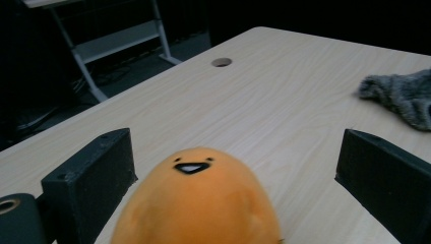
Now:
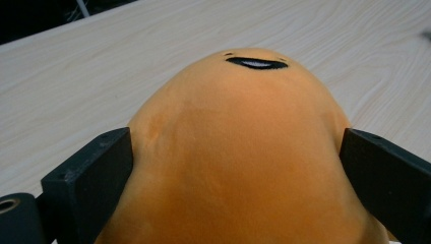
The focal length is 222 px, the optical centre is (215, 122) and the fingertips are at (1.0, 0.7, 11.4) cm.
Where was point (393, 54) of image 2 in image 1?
[331, 114]
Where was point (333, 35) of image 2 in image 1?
[286, 101]
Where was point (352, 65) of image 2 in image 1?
[299, 127]
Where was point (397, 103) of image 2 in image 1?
[332, 156]
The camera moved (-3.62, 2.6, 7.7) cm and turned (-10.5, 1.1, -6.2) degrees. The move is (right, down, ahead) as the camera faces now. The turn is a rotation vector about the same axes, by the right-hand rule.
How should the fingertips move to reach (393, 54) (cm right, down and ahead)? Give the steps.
In image 1: (331, 114)
Lens distortion: small
Without the rotation = (331, 114) rotated by (10.5, -1.1, 6.2) degrees = (330, 86)
Disparity in x = 330 − 393 = -63 px
Pixels from centre = 330 − 215 = 115 px
Depth = (focal length × move right − pixels from centre × move ahead) / disparity = (222 × (-3.62) − 115 × 7.7) / (-63) = (-803.64 − 885.5) / (-63) = -1689.14 / (-63) = 26.8 cm
Right of the camera ≈ 21.8 cm
Down from the camera ≈ -8.3 cm
From the fingertips = (right, down, depth) − fingertips = (21.8, -8.3, 26.8) − (1.0, 0.7, 11.4) = (20.8, -9.0, 15.4) cm
Between the fingers? no
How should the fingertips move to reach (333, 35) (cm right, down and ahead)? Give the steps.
In image 1: (286, 101)
Lens distortion: small
Without the rotation = (286, 101) rotated by (10.5, -1.1, 6.2) degrees = (288, 67)
Disparity in x = 288 − 333 = -45 px
Pixels from centre = 288 − 215 = 73 px
Depth = (focal length × move right − pixels from centre × move ahead) / disparity = (222 × (-3.62) − 73 × 7.7) / (-45) = (-803.64 − 562.1) / (-45) = -1365.74 / (-45) = 30.3 cm
Right of the camera ≈ 16.3 cm
Down from the camera ≈ -12.1 cm
From the fingertips = (right, down, depth) − fingertips = (16.3, -12.1, 30.3) − (1.0, 0.7, 11.4) = (15.3, -12.8, 18.9) cm
Between the fingers? no
